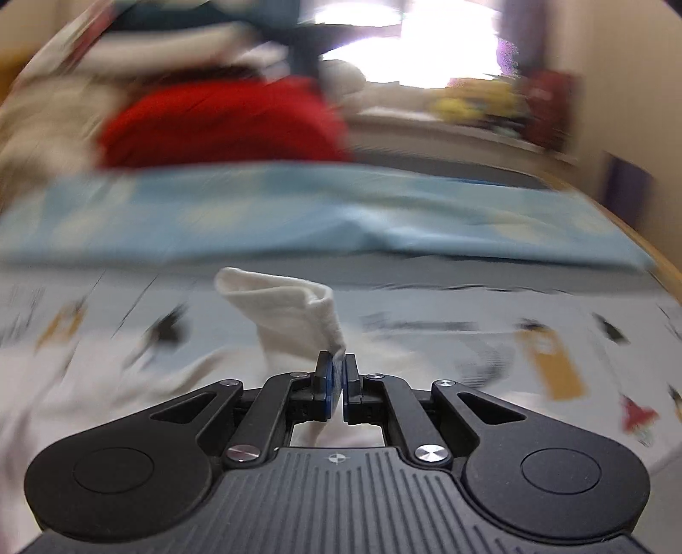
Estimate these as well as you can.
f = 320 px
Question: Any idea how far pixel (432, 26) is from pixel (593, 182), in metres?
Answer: Roughly 1.304 metres

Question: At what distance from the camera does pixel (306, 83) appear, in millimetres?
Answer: Roughly 695 millimetres

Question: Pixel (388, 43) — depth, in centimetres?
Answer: Roughly 149.4 centimetres

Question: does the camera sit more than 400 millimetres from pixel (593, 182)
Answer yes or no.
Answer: Yes

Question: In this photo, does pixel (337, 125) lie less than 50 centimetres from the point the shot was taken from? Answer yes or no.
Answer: No

